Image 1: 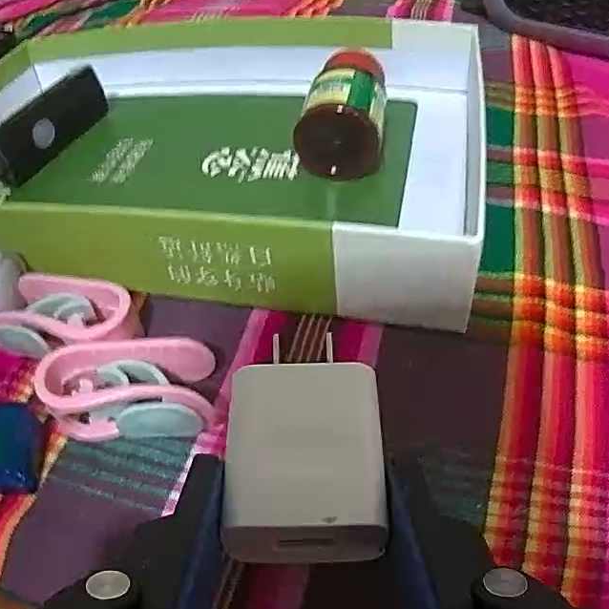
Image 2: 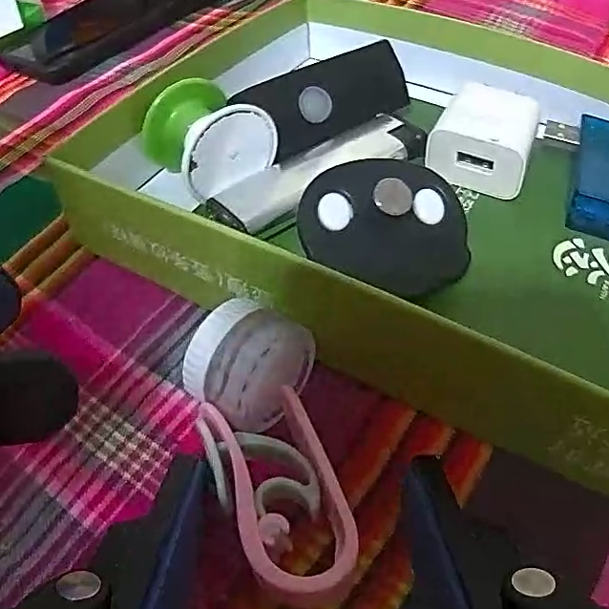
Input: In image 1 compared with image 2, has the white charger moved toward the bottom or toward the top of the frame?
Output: toward the bottom
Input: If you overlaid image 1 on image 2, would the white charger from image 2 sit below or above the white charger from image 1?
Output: above
